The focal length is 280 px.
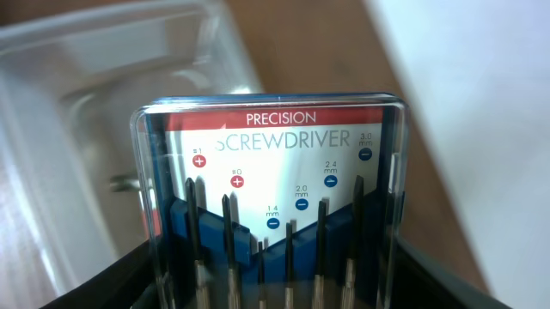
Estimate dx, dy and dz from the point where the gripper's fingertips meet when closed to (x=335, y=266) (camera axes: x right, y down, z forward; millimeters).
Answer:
(20, 0, -9)

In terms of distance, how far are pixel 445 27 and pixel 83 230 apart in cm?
45.9

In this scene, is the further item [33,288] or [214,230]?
[33,288]

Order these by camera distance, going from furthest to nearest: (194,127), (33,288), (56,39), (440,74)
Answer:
1. (440,74)
2. (56,39)
3. (33,288)
4. (194,127)

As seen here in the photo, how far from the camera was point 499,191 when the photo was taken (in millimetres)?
333

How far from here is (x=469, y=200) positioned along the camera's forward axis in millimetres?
374

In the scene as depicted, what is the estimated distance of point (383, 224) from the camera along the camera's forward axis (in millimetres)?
86

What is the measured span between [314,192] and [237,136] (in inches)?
1.10

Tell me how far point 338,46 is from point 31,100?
0.372 metres

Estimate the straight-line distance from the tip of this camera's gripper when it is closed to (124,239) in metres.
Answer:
0.250

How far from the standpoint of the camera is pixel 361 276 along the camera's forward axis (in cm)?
8.6

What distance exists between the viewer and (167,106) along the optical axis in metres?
0.078

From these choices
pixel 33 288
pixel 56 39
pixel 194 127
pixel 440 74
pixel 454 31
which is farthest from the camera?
pixel 440 74

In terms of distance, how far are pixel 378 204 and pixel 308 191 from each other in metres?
0.022

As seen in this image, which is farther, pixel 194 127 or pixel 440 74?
pixel 440 74

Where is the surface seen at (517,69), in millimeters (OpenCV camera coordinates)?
(247, -84, 279)

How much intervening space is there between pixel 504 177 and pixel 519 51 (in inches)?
5.51

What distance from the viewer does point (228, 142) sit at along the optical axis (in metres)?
0.079

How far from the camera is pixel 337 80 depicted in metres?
0.391

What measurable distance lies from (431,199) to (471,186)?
0.058 m

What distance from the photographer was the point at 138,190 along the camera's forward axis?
29.4 centimetres

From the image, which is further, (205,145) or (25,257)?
(25,257)

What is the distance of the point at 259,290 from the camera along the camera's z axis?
0.289 feet

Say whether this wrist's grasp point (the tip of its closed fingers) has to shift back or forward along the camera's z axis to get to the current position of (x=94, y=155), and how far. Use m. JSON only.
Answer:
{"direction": "forward", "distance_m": 0.192}

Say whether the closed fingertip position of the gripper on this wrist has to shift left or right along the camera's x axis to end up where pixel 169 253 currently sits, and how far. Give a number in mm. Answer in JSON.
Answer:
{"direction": "left", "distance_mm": 31}

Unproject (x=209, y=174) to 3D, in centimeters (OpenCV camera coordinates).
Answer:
(-1.8, 0.6, 8.1)

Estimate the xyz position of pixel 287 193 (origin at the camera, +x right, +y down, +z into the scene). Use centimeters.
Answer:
(0.4, 1.2, 8.2)
